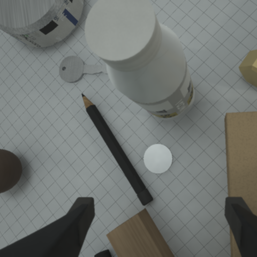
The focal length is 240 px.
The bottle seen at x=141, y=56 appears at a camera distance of 0.098m.
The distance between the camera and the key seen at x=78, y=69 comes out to 0.237m.
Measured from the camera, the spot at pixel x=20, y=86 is 0.261m away.
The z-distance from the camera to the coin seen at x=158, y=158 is 0.203m.
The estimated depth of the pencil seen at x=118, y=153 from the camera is 0.207m.
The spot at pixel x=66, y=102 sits 0.241m from the camera.
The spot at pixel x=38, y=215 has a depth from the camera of 0.237m.
